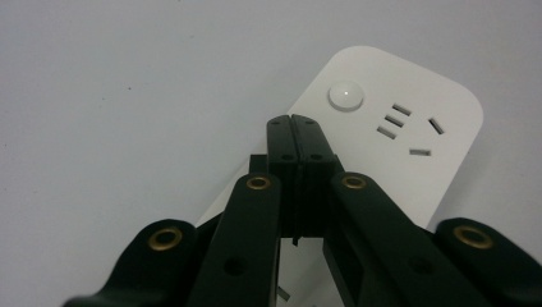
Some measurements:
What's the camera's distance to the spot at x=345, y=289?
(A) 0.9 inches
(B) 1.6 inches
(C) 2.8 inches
C
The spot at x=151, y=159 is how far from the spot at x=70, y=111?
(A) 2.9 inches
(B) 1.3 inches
A
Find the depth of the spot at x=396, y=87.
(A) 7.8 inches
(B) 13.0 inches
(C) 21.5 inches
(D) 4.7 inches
D
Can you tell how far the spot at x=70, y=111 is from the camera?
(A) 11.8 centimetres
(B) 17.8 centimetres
B
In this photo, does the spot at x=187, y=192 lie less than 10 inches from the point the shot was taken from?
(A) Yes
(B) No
A
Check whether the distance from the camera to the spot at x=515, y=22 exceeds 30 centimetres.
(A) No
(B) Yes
A
